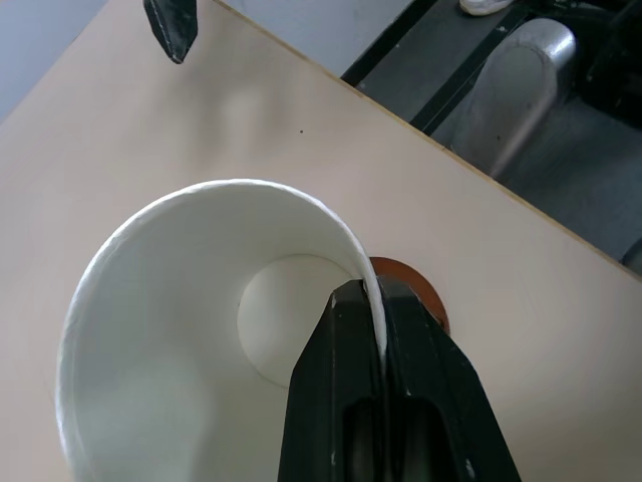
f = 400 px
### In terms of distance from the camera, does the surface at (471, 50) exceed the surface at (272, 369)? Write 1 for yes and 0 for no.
1

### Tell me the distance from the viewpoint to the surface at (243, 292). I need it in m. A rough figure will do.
0.14 meters from the camera.

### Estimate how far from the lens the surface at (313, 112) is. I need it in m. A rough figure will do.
That's 0.32 meters.

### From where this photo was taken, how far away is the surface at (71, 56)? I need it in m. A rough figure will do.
About 0.45 meters.

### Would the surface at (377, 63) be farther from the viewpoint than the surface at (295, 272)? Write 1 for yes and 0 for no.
1

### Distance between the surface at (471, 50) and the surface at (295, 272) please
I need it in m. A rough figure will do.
Somewhere around 0.95 meters.

